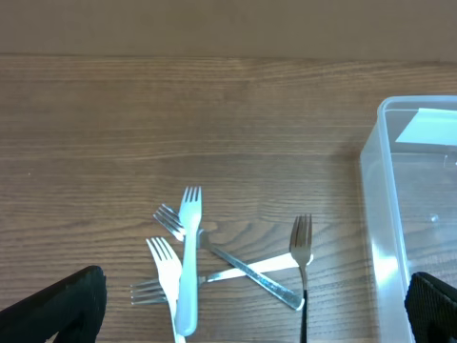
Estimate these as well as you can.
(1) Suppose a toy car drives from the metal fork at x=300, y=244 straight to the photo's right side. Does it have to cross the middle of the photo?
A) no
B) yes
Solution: A
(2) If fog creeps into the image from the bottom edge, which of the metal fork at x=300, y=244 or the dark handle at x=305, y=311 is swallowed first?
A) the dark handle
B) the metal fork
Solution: A
